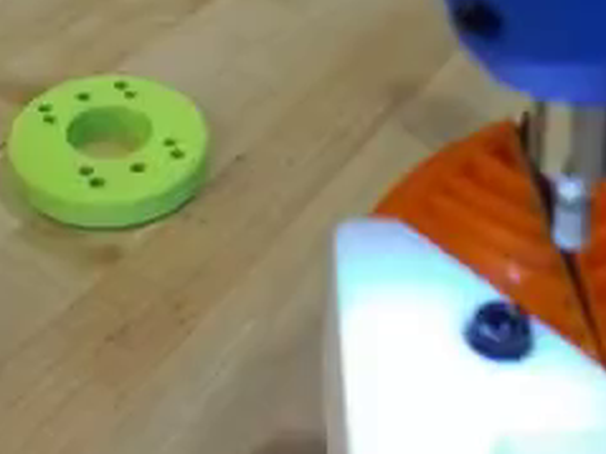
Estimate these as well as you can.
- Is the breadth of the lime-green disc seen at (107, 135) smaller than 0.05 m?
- No
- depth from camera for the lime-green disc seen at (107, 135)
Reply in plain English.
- The lime-green disc seen at (107, 135) has a depth from the camera of 0.431 m.
